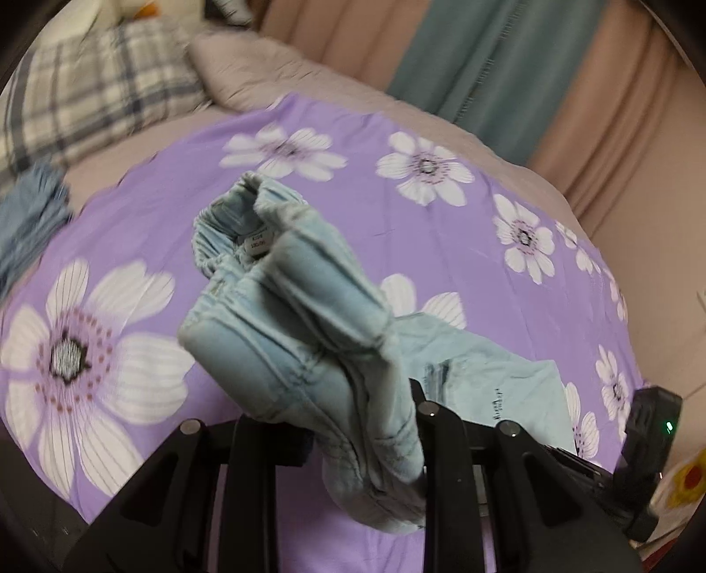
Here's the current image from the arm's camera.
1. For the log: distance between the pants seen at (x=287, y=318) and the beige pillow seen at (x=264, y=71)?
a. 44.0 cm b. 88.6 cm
b
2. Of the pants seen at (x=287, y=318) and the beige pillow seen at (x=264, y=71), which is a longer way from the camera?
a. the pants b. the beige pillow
b
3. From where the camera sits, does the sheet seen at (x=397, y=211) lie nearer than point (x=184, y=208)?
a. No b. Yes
a
